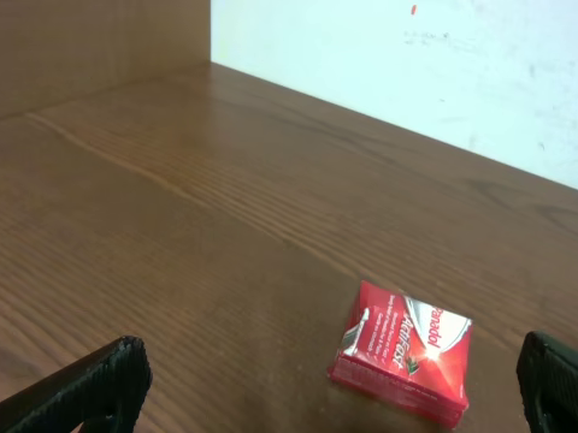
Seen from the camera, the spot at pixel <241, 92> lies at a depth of 0.642 m.
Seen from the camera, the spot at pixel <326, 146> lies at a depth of 0.527 m.
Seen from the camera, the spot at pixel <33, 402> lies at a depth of 0.066 m.
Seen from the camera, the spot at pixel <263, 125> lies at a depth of 0.555 m.
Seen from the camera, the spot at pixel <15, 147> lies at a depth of 0.449 m.
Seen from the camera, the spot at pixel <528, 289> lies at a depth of 0.346 m.
